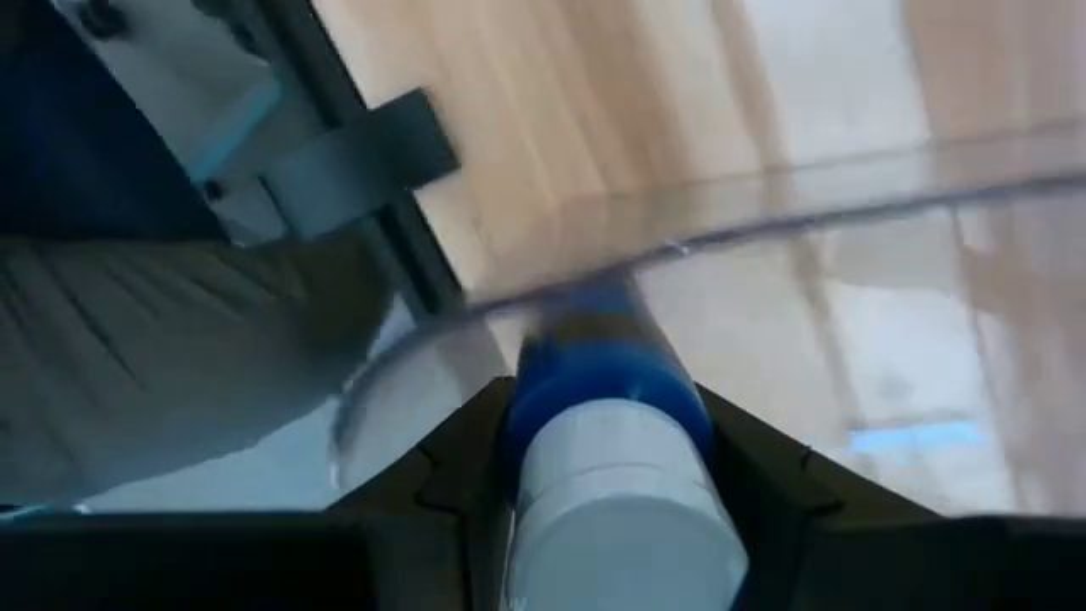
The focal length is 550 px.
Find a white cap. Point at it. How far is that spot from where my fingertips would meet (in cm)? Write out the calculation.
Where the fingertips would meet: at (596, 401), depth ≈ 10.9 cm
White cap: at (628, 545), depth ≈ 5.8 cm
Forward = object depth - fingertip depth = 5.8 - 10.9 = -5.1 cm
Right of the fingertips ≈ -0.1 cm
Down from the fingertips ≈ 0.7 cm
Total distance = sqrt(forward^2 + right^2 + down^2) = sqrt((-5.1)^2 + (-0.1)^2 + 0.7^2) = 5.1 cm
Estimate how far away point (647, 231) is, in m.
0.17
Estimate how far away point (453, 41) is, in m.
0.15
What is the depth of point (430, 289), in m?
0.18
